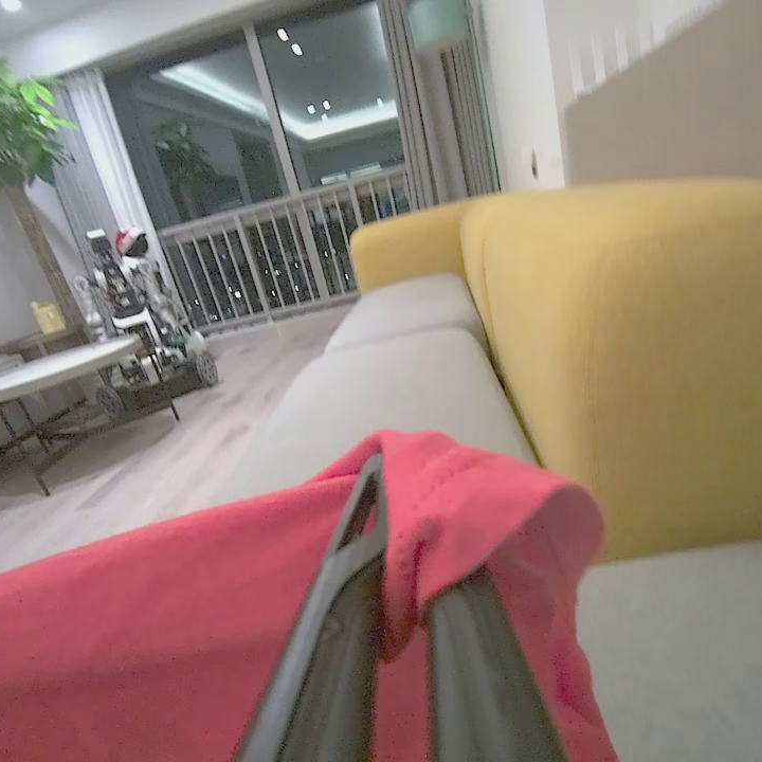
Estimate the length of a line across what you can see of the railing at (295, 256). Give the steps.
Real size ≈ 82.8 cm
Opposite edges: (281, 199), (309, 309)
Apparent size = √((309 - 281)² + (309 - 199)²) = 114 px
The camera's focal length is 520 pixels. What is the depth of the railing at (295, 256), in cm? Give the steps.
Depth = focal length × real size / apparent size = 520 × 82.8 / 114 = 377.7 cm
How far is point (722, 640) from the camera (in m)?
0.39
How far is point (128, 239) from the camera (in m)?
3.42
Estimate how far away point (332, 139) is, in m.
3.71
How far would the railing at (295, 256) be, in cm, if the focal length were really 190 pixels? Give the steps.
Depth = focal length × real size / apparent size = 190 × 82.8 / 114 = 138.0 cm
